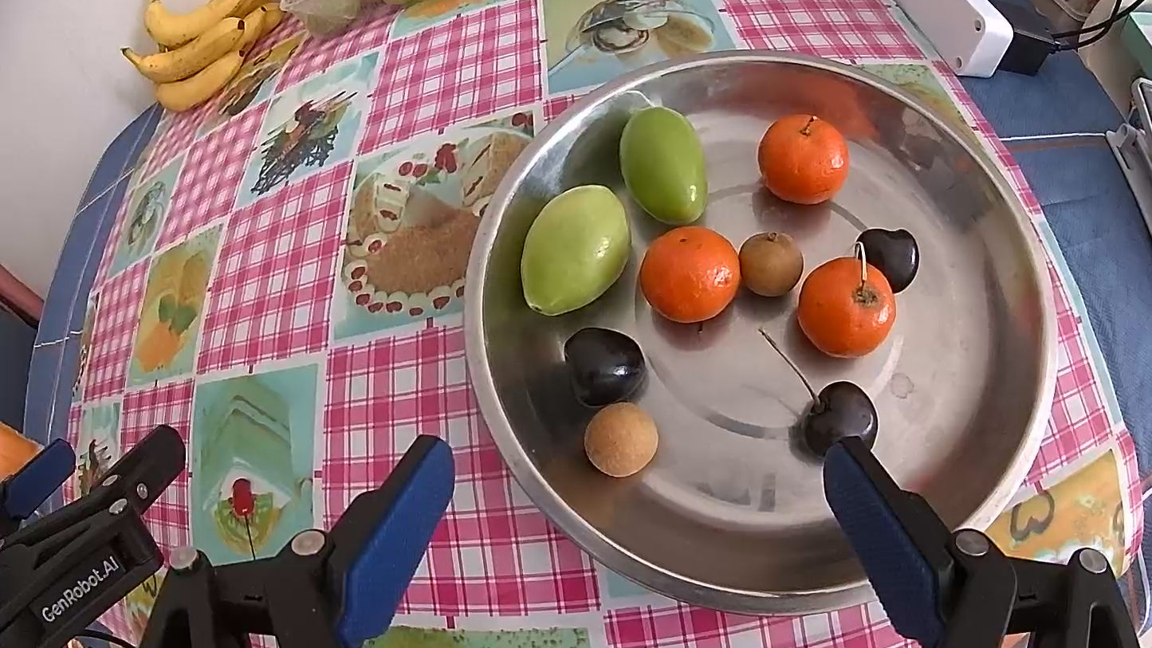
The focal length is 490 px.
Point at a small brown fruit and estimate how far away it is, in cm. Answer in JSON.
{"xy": [772, 265], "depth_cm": 17.3}
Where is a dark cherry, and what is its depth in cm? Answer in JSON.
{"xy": [604, 362], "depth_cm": 16.9}
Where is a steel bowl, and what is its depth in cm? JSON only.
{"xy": [728, 524], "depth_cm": 15.9}
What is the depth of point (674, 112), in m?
0.199
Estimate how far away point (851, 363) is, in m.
0.179
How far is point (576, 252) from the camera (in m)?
0.175
